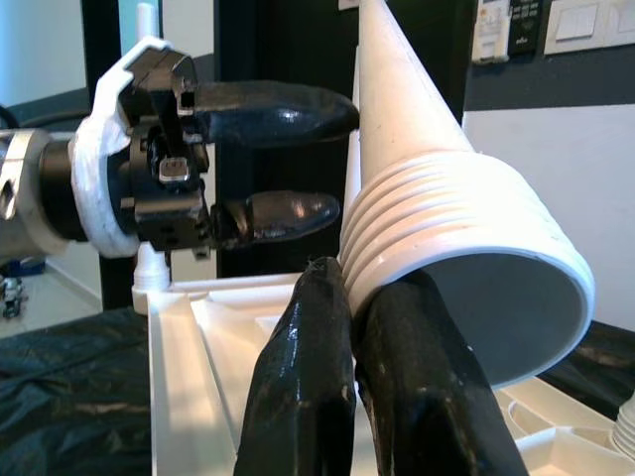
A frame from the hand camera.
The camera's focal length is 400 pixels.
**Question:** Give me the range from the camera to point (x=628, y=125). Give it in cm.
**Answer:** 56.1

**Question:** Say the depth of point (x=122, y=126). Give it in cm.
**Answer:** 16.4

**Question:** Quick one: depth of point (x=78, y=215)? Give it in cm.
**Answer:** 16.8

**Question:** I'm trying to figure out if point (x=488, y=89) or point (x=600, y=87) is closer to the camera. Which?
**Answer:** point (x=600, y=87)

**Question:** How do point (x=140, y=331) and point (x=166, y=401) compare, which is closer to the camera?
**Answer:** point (x=166, y=401)

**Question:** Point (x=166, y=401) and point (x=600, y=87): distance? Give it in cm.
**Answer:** 69.8

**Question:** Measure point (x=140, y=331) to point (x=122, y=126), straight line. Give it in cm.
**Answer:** 39.7

